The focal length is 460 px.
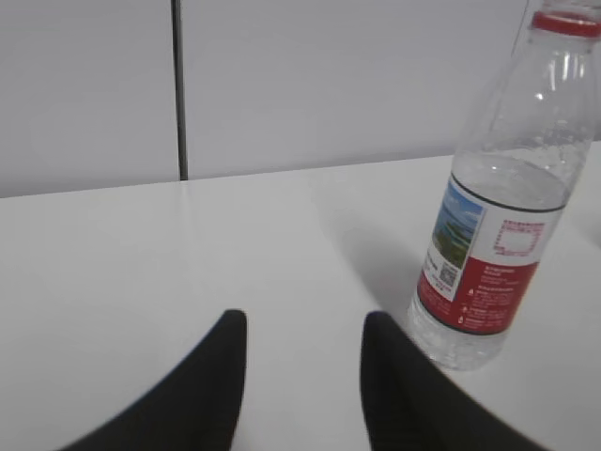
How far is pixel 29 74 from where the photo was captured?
37.1 centimetres

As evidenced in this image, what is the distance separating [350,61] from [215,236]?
0.790ft

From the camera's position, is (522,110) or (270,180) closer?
(522,110)

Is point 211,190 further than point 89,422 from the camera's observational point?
Yes

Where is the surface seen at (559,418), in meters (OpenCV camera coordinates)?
(0.148, 0.119, 0.268)

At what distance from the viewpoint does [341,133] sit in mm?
525

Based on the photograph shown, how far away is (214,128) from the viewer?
1.501 ft

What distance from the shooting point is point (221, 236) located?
0.366 metres

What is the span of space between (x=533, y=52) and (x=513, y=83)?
0.048 ft

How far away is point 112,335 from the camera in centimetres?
27.2

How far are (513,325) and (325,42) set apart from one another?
0.306 m

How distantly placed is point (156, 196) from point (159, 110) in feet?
0.272

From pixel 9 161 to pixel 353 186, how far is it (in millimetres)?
313

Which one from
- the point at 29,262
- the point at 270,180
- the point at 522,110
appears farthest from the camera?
the point at 270,180

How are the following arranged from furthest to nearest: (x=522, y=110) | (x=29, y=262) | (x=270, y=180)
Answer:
(x=270, y=180)
(x=29, y=262)
(x=522, y=110)

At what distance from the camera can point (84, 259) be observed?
0.325 meters

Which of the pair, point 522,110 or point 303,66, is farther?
point 303,66

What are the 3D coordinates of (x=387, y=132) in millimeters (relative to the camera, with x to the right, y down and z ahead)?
(100, -95, 552)

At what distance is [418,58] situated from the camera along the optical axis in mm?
511

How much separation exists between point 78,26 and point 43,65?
0.042 m

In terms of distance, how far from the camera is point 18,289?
0.954 ft

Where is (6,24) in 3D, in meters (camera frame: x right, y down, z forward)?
(-0.222, -0.140, 0.346)

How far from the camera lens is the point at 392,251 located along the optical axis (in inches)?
15.02
